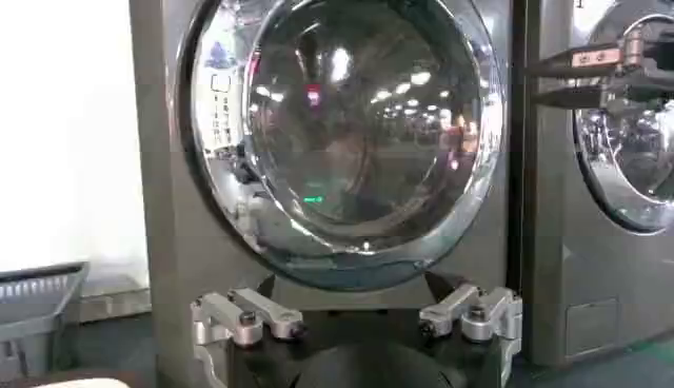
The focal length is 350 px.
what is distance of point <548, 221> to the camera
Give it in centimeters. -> 66.6
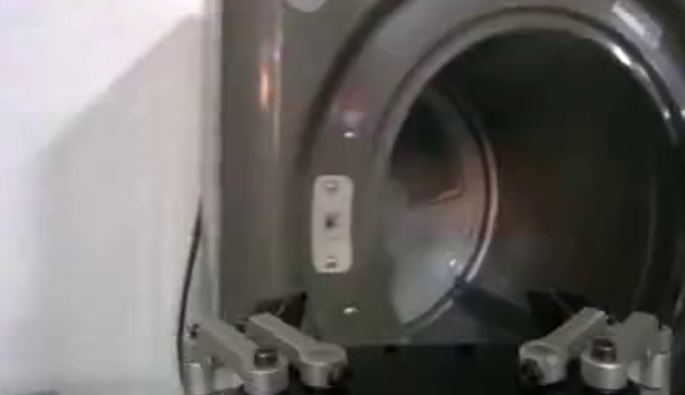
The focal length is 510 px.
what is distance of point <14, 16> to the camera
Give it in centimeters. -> 98.2
